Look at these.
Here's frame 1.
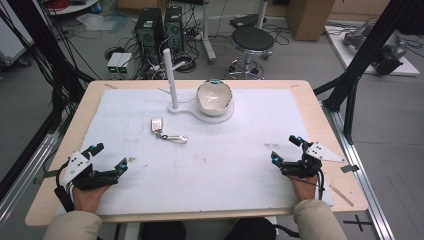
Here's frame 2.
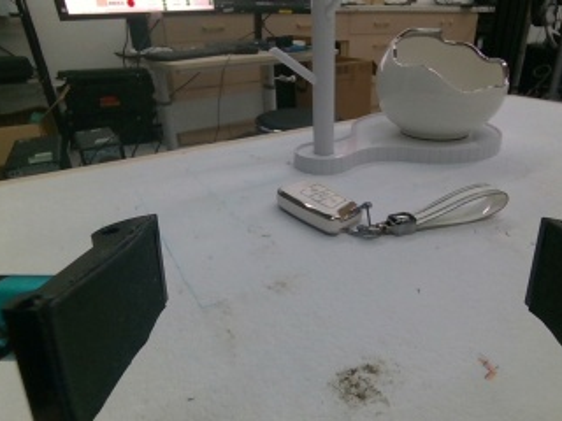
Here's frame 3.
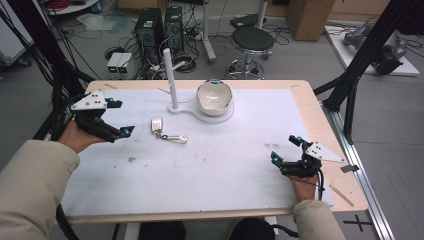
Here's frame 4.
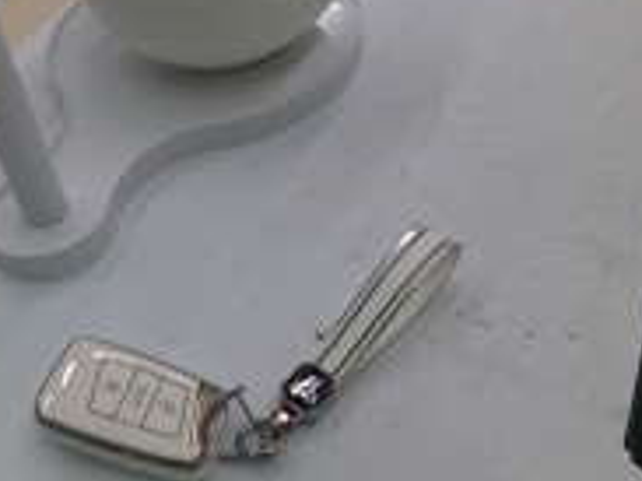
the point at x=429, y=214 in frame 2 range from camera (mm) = 259
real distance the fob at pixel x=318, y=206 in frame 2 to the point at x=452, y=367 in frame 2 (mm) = 137
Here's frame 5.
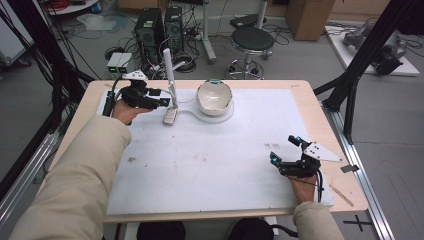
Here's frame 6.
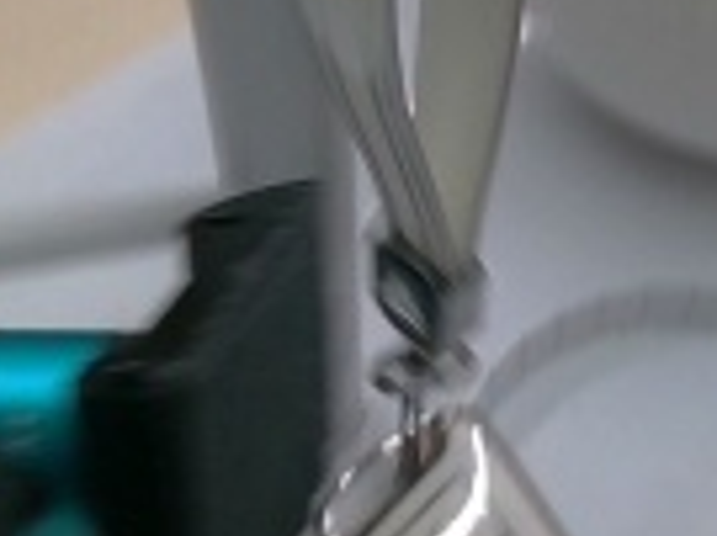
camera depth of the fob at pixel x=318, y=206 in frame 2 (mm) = 264
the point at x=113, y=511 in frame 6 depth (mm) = 80
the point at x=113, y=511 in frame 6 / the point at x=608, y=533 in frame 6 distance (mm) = 160
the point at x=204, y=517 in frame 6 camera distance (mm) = 80
